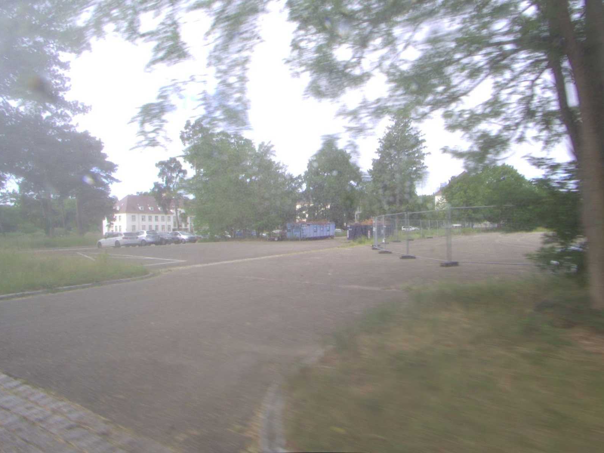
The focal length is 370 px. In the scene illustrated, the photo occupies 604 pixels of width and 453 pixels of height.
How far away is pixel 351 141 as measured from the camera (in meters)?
4.36

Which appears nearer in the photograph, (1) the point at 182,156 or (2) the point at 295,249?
(1) the point at 182,156

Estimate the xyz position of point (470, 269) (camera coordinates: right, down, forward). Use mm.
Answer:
(5472, 1345, 11780)

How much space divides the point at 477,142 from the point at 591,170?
15.2 feet

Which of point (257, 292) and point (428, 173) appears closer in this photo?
point (428, 173)

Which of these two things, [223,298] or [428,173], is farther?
[223,298]

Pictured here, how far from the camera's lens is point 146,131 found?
360 cm

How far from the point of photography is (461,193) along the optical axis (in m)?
72.3

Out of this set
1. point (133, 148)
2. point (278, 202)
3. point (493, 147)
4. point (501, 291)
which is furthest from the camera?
point (278, 202)

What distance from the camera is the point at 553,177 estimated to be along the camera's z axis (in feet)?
18.4

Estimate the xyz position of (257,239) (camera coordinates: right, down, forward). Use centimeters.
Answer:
(-454, 130, 3826)

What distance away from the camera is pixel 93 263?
13.5m

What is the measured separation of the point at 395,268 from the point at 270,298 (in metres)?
6.28

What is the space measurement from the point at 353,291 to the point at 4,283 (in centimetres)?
888

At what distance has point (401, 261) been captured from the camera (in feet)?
49.5

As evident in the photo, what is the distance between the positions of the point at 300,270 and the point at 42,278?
7.55 metres

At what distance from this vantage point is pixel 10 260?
1171 centimetres

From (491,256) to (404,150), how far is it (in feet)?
46.2

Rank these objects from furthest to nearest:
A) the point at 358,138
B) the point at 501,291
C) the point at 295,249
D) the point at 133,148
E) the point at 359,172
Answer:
the point at 295,249, the point at 501,291, the point at 358,138, the point at 359,172, the point at 133,148

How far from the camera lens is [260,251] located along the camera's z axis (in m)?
22.7

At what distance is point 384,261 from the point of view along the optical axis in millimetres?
15407

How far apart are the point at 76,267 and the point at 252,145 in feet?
36.8

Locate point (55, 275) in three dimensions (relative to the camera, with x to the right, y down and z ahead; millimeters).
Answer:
(-7003, 1331, 10867)
